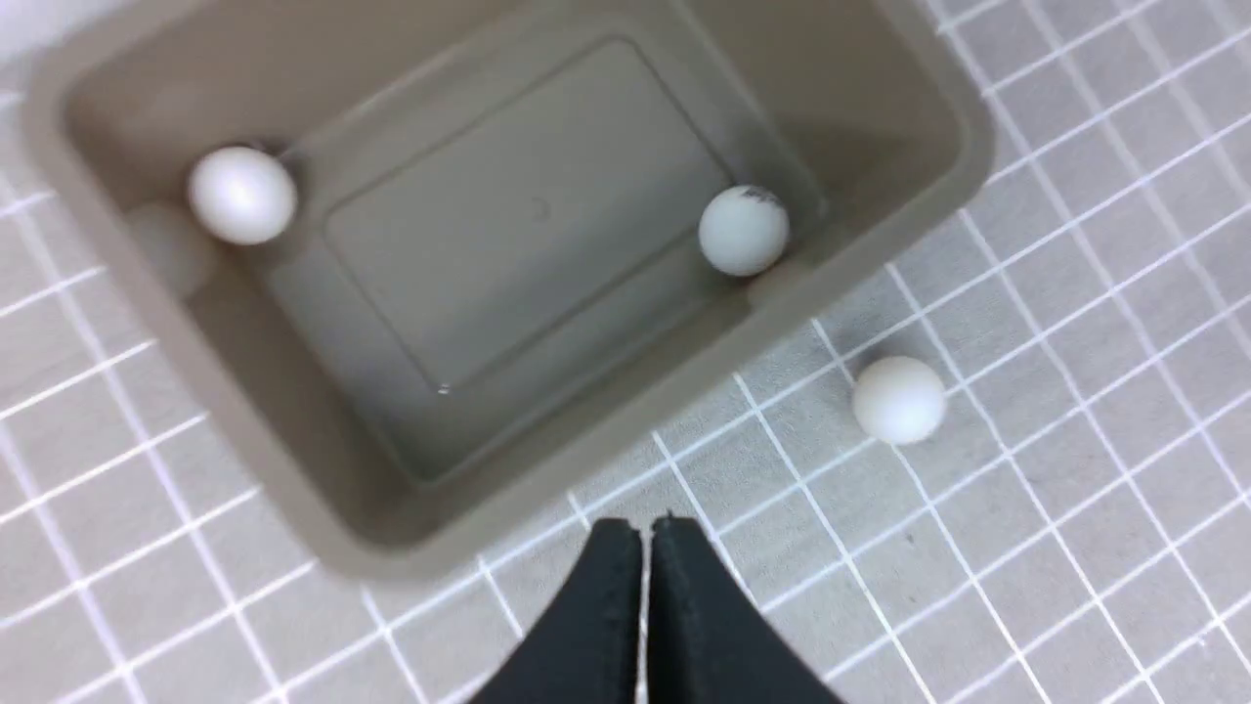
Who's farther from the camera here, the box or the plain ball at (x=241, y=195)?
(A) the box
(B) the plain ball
(B) the plain ball
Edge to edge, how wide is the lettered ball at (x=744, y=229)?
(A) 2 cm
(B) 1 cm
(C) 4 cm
(C) 4 cm
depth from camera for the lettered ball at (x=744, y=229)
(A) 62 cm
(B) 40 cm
(B) 40 cm
